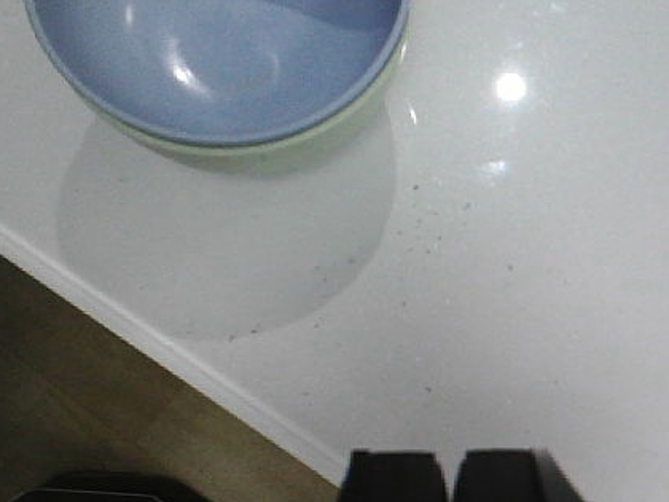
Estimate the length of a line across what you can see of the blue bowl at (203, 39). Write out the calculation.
Actual span ≈ 12.2 cm
Edges: (39, 41), (399, 41)
Apparent span = 399 − 39 = 360 px
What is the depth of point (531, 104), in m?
0.347
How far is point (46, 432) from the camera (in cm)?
105.2
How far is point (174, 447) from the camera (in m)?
1.049
